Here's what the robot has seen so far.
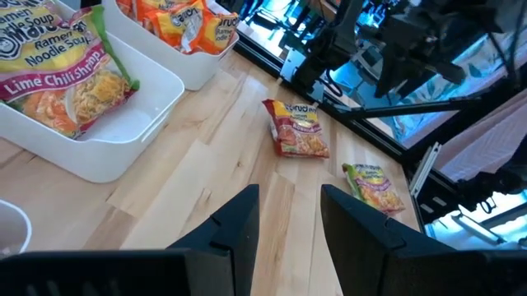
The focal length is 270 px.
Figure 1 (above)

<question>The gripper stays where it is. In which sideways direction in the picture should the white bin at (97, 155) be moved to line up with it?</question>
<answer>right</answer>
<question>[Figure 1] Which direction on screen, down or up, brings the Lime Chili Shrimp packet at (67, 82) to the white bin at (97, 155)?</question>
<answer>down</answer>
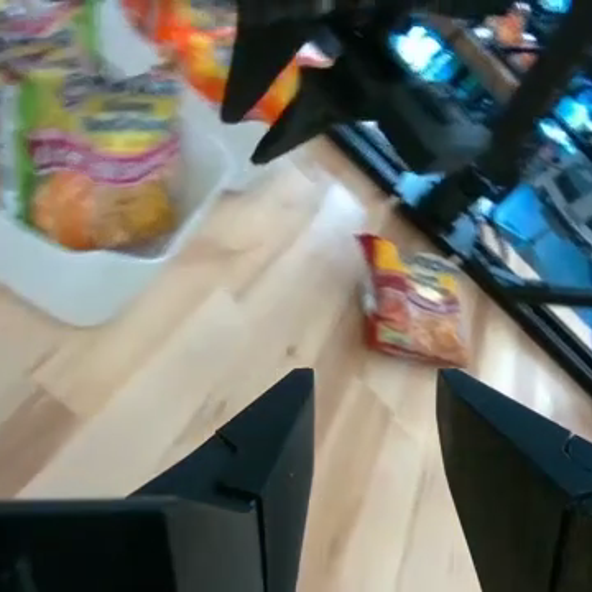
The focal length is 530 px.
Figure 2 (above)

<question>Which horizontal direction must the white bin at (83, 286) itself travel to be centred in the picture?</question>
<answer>right</answer>
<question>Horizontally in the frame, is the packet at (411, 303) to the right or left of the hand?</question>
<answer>right</answer>
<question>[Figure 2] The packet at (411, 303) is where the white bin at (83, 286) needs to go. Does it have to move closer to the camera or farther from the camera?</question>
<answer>farther</answer>
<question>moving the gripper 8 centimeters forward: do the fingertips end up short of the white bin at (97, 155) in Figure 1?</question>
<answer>Yes</answer>
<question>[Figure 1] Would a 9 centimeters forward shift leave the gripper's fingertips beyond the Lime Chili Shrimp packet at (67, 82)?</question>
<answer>No</answer>
